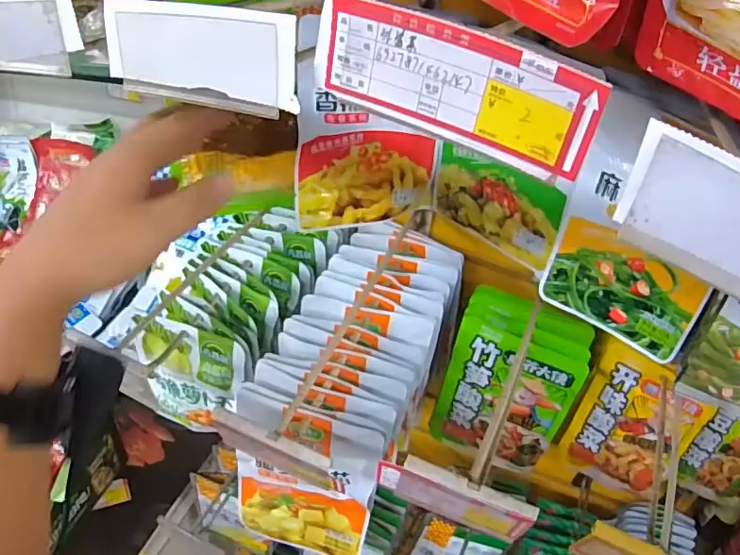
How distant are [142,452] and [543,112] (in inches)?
29.31

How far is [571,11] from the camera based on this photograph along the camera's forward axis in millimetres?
197

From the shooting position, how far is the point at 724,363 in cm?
33.6

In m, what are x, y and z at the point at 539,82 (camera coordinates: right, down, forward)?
(0.053, -0.061, 0.170)

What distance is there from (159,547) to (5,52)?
0.606 meters

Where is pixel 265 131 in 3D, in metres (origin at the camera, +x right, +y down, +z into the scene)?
(-0.093, -0.134, 0.511)

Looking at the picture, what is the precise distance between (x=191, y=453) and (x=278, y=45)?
692 millimetres

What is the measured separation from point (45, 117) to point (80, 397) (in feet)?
3.358

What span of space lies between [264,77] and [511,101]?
91 mm

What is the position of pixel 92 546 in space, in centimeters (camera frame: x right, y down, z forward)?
(-35.2, 34.2, 62.5)

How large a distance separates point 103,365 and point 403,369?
0.228 metres

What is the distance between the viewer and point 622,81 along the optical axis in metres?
0.351

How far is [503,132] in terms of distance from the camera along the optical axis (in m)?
0.187

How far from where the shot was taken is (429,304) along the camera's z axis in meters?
0.503

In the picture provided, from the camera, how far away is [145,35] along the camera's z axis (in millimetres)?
215

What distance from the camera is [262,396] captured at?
0.412 m

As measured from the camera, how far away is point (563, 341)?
18.98 inches

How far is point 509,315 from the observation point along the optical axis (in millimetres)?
500
